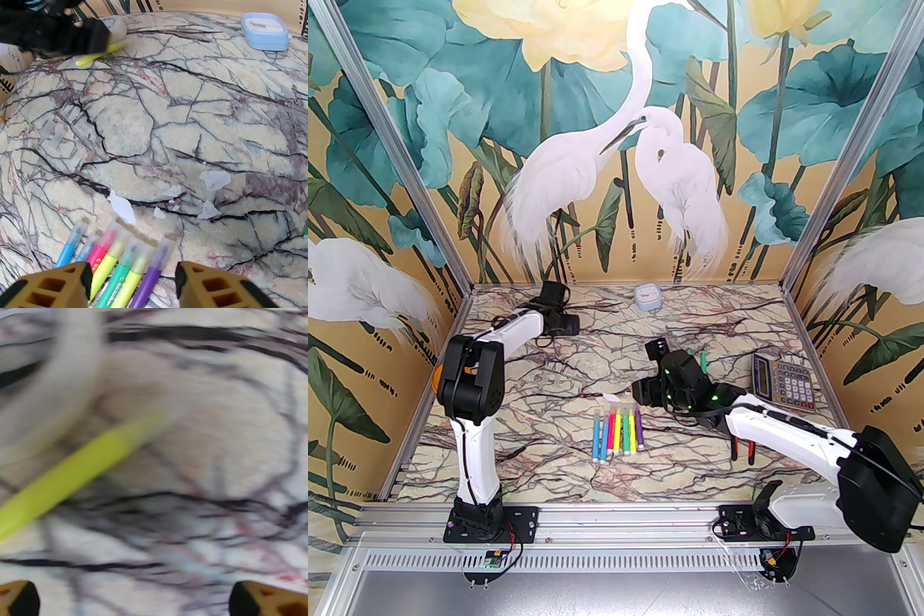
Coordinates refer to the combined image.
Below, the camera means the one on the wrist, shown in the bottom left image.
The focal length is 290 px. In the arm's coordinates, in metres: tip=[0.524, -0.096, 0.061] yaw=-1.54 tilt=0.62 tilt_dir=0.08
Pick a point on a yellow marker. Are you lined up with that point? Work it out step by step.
Yellow marker: at (57, 487)
Where the gripper would land, going straight down: (123, 560)
Error right in the image ≈ -0.031 m
Error up in the image ≈ 0.037 m
Image right, in the arm's axes = (cos(yaw), sin(yaw)) = (cos(-1.54), sin(-1.54)) = (0.031, -1.000)
Image up, in the arm's axes = (-sin(yaw), cos(yaw)) = (1.000, 0.031)
Move = error right × image right + error up × image up = -0.031 × (0.031, -1.000) + 0.037 × (1.000, 0.031) = (0.036, 0.032) m
Target = tip + move = (0.524, -0.096) + (0.036, 0.032) = (0.560, -0.064) m
Distance to move = √(0.036² + 0.032²) = 0.048 m
Lined up (within 0.02 m)? 0.048 ≥ 0.02, so no
